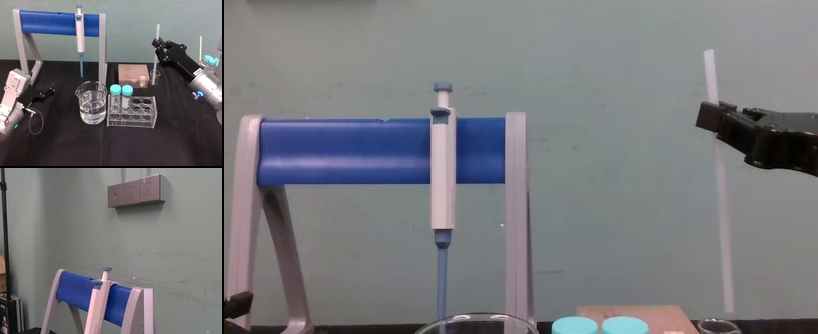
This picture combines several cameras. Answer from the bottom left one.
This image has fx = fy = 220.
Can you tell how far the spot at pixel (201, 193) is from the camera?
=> 674 mm
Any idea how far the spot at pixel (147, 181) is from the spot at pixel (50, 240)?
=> 797 mm
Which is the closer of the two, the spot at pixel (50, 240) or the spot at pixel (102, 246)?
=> the spot at pixel (102, 246)
